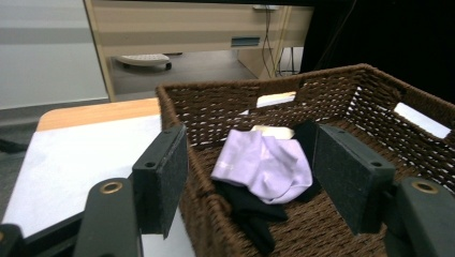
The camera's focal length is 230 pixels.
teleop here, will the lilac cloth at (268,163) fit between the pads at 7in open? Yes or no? Yes
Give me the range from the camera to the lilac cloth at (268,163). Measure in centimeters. Roughly 31.5cm from the viewpoint.
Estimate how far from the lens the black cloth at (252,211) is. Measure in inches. Around 10.3in.
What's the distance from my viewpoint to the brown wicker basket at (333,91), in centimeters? It's about 42.8cm away.
